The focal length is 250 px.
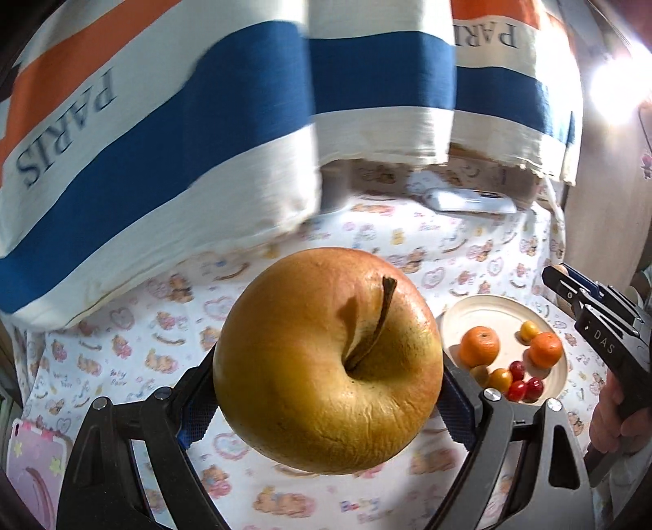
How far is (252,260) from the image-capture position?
0.24m

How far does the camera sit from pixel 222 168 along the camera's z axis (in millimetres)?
103

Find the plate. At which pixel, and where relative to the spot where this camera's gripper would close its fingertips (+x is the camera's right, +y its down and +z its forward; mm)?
(501, 312), offset (263, 25, 170)

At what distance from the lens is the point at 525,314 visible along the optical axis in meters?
0.28

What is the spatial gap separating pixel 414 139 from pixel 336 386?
0.556ft

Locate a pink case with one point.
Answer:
(33, 469)

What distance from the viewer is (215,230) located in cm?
12.3

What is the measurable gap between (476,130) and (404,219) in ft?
0.53

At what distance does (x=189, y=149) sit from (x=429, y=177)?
1.111 feet

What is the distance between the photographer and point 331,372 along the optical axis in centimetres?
6.5

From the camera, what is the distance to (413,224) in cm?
25.6

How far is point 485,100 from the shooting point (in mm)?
196

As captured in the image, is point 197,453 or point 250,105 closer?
point 250,105

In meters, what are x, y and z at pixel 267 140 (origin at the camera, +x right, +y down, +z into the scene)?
(-0.025, -0.058, 0.097)

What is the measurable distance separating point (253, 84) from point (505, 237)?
0.38 metres

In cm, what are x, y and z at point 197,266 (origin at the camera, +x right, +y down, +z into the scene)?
(-12.4, -0.5, 22.4)

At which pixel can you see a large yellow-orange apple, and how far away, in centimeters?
[328, 361], 6.6 centimeters

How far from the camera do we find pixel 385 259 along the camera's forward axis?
274mm

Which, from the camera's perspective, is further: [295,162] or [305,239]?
[305,239]

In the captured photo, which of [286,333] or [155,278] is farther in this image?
[155,278]
